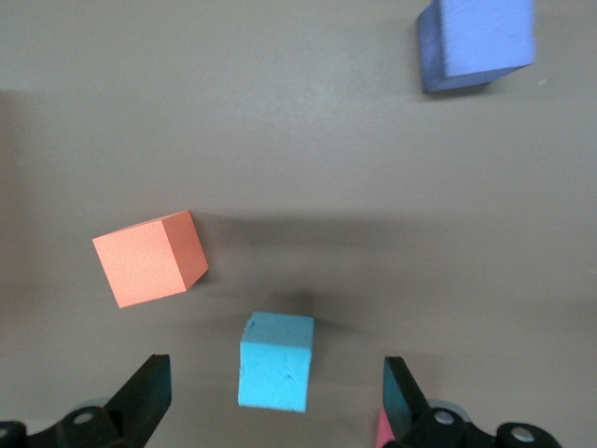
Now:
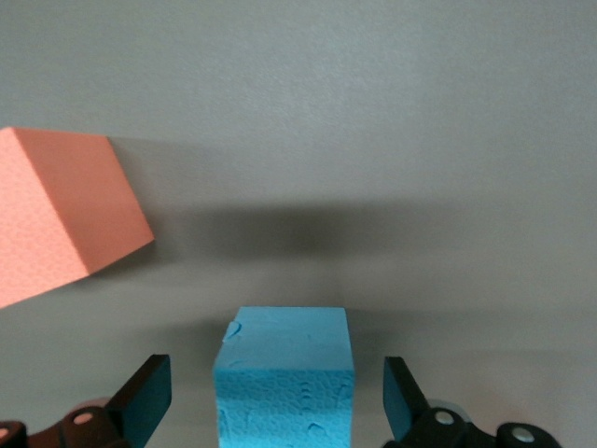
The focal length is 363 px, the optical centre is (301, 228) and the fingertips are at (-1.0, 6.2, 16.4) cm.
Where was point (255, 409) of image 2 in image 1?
[259, 364]
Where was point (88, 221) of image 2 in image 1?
[185, 262]
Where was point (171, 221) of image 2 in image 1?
[219, 258]
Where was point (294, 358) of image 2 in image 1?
[282, 341]
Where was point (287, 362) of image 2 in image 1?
[278, 343]
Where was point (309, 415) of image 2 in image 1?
[286, 370]
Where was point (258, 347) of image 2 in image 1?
[263, 334]
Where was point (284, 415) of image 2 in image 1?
[274, 369]
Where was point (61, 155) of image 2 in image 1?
[174, 228]
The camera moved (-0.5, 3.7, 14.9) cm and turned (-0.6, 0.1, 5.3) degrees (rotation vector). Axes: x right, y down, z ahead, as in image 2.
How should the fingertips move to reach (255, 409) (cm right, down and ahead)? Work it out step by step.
In image 1: (259, 364)
Lens distortion: small
Corrected for the turn = (259, 364) rotated by (0.6, -0.1, -5.3) degrees = (271, 363)
Shift in y = 363 - 409 = -46 px
Pixels from centre = 363 - 228 = 135 px
Depth = (focal length * move down - pixels from centre * move ahead) / shift = (363 * 3.7 - 135 * 14.9) / (-46) = (1343.1 - 2011.5) / (-46) = -668.4 / (-46) = 14.5 cm
Right of the camera = (x - centre x) * depth / focal length = (255 - 301) * 14.5 / 363 = -1.8 cm
Down from the camera = (y - centre y) * depth / focal length = (409 - 228) * 14.5 / 363 = 7.2 cm
From the fingertips = (right, down, depth) - fingertips = (-1.8, 7.2, 14.5) - (-1.0, 6.2, 16.4) = (-0.8, 1.0, -1.9) cm
Between the fingers? yes
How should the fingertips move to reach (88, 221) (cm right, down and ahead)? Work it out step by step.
In image 1: (185, 262)
Lens distortion: small
Corrected for the turn = (185, 262) rotated by (0.6, -0.1, -5.3) degrees = (188, 269)
Shift in x = 188 - 88 = 100 px
Pixels from centre = 188 - 301 = -113 px
Depth = (focal length * move right - pixels from centre * move ahead) / shift = (363 * (-0.5) - (-113) * 14.9) / 100 = (-181.5 - (-1683.7)) / 100 = 1502.2 / 100 = 15.0 cm
Right of the camera = (x - centre x) * depth / focal length = (88 - 301) * 15.0 / 363 = -8.8 cm
Down from the camera = (y - centre y) * depth / focal length = (221 - 228) * 15.0 / 363 = -0.3 cm
From the fingertips = (right, down, depth) - fingertips = (-8.8, -0.3, 15.0) - (-1.0, 6.2, 16.4) = (-7.8, -6.5, -1.4) cm
Between the fingers? no
